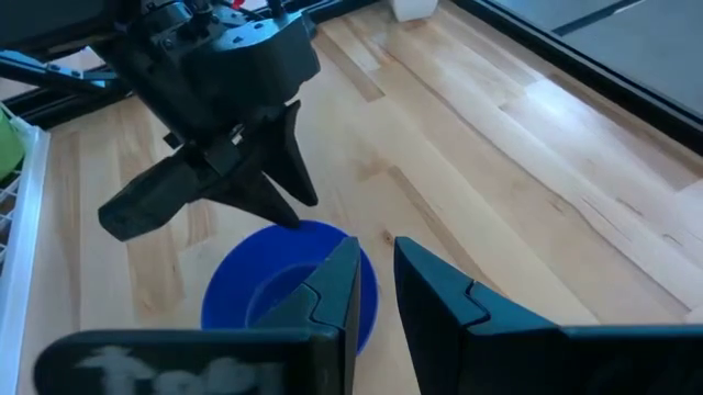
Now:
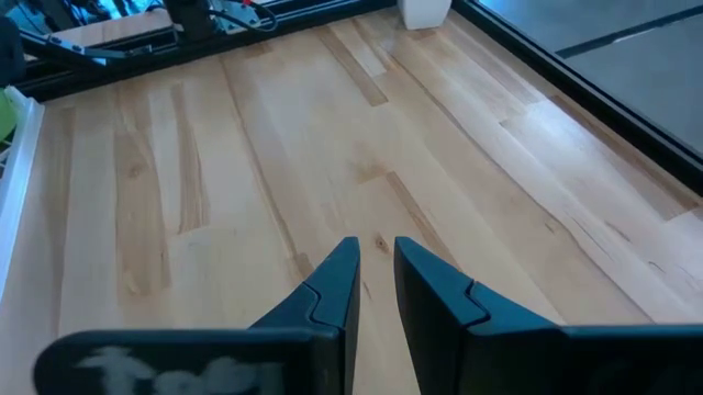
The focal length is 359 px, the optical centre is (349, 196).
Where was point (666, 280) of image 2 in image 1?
[682, 251]
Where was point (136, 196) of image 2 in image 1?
hidden
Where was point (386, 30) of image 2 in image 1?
[377, 24]
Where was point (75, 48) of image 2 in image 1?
[74, 74]
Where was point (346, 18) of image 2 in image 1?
[337, 16]
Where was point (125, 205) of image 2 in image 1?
hidden
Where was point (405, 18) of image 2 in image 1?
[396, 10]
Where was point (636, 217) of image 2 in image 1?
[646, 190]
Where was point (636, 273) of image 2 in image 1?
[650, 247]
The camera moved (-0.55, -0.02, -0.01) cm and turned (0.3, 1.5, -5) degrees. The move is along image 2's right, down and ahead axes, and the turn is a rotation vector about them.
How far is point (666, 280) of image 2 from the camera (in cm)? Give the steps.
Match in image 1: (682, 251)
Lens distortion: small
With the camera's turn undone = (682, 251) rotated by (-0.3, -1.5, 5) degrees = (659, 279)
Disparity in x = 659 − 666 = -7 px, too small to triangulate
Depth by eye ≈ 26.9 cm
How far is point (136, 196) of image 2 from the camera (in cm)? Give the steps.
Match in image 1: hidden, so can't triangulate
Depth by eye ≈ 34.9 cm
